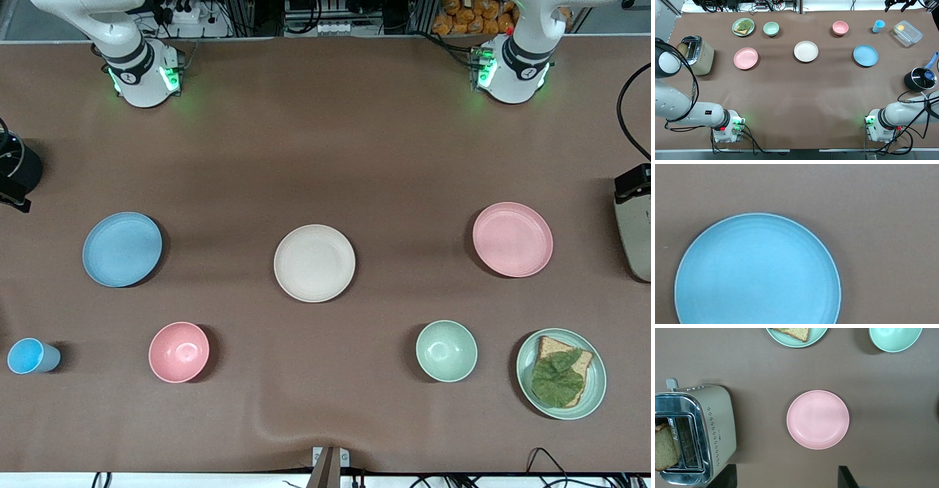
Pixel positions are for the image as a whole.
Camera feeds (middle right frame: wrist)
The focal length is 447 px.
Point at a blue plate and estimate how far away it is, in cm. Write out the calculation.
Location: (758, 292)
Opposite edges: (673, 294), (841, 294)
Size in the image = 841 − 673 = 168 px
Actual size ≈ 20.6 cm
Depth = focal length × actual size ÷ size in the image = 447 × 20.6 ÷ 168 = 54.8 cm
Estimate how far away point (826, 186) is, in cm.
53.5
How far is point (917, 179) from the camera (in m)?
0.53
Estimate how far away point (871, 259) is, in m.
0.55
